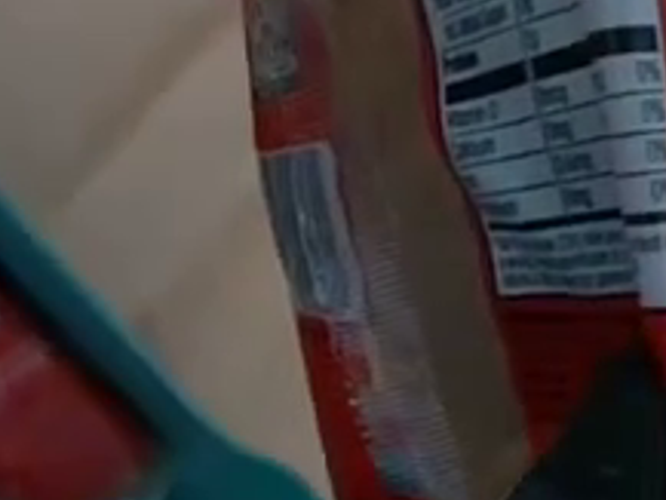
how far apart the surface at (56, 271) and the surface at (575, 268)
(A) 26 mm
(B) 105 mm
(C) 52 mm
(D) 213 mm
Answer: D
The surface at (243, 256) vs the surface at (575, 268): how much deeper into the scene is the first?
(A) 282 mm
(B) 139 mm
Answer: A
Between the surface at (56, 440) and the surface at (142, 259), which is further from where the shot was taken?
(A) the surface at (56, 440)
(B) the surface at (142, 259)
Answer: B
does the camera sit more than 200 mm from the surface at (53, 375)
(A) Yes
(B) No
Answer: A
